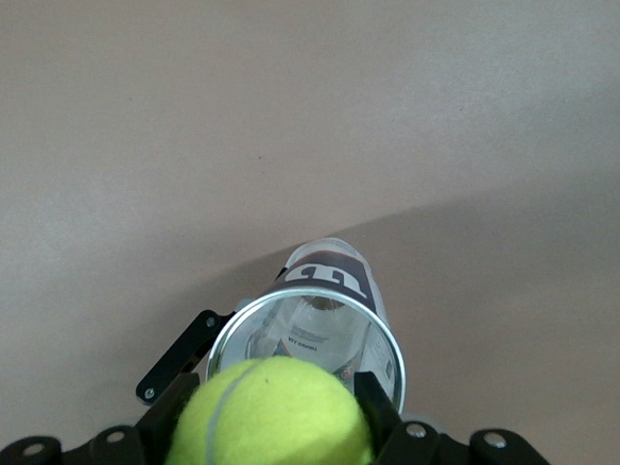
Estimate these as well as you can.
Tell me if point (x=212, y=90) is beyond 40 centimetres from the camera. No
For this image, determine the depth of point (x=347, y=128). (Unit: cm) 33.8 centimetres
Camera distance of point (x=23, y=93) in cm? 34.0 centimetres
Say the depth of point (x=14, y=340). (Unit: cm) 37.2 centimetres
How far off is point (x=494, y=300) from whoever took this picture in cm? 35.5 centimetres
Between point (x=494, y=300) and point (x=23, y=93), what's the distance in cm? 43.7 centimetres
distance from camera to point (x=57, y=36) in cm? 33.3 centimetres
